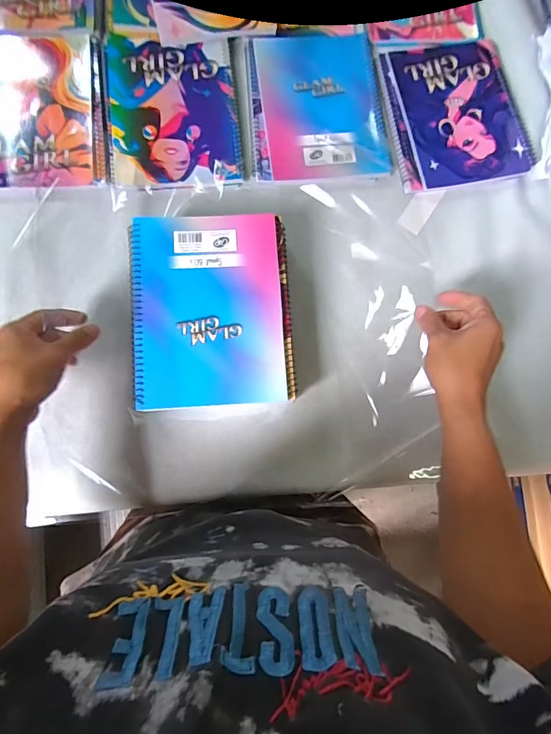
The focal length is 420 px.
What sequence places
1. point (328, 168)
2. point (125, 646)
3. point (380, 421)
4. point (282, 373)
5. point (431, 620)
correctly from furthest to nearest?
1. point (328, 168)
2. point (380, 421)
3. point (282, 373)
4. point (431, 620)
5. point (125, 646)

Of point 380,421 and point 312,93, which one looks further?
point 312,93

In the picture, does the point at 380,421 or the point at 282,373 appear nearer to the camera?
the point at 282,373

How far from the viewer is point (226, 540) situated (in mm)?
317

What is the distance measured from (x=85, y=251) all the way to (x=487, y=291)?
47.2 centimetres

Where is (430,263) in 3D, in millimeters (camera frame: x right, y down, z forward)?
(187, -125, 502)

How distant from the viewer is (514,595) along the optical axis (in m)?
0.295

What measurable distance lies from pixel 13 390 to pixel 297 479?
0.279 m

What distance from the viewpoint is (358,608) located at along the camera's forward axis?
0.223m

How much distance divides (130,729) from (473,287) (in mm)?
508

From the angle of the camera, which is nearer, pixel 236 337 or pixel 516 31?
pixel 236 337

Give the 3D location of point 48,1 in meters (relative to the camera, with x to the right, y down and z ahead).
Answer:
(-0.278, -0.448, 0.511)

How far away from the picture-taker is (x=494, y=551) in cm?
30.8

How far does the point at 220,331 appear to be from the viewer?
0.416 metres

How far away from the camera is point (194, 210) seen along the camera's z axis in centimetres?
49.0

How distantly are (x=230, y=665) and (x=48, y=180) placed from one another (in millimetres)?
510

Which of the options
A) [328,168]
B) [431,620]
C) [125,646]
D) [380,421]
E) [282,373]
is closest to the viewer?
[125,646]

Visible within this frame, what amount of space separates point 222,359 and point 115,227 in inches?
8.37

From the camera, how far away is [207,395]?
0.407 meters

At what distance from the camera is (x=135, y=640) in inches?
7.91

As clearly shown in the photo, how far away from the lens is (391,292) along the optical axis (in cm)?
49.1

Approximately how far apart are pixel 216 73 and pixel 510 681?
63.2cm

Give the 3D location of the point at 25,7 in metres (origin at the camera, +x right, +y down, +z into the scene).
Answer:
(-0.304, -0.437, 0.506)
